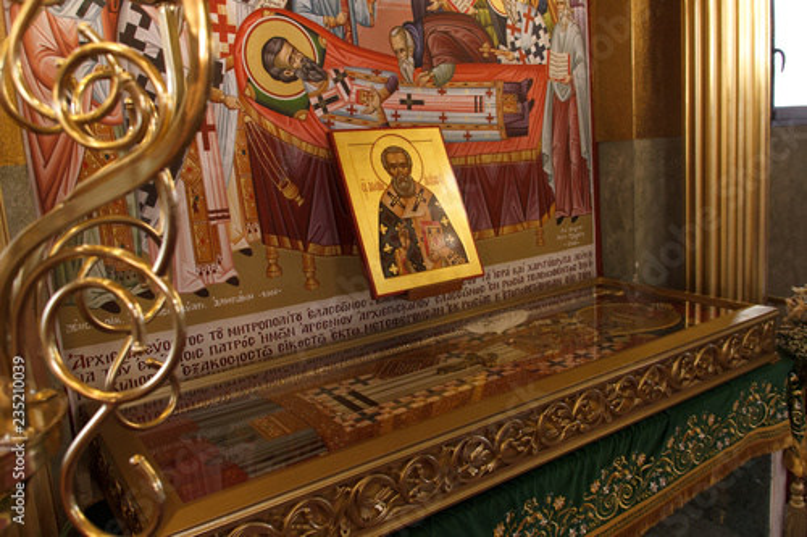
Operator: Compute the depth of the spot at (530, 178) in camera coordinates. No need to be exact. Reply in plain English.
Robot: Depth: 2.6 m.
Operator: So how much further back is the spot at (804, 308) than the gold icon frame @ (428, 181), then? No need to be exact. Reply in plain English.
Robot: About 0.4 m further away.
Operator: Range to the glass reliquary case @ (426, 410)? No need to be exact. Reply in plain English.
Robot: Looks like 1.7 m.
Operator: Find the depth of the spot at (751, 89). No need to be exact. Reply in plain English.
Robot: 2.7 m, roughly.
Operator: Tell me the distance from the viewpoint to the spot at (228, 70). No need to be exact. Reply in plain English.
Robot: Roughly 2.0 m from the viewpoint.
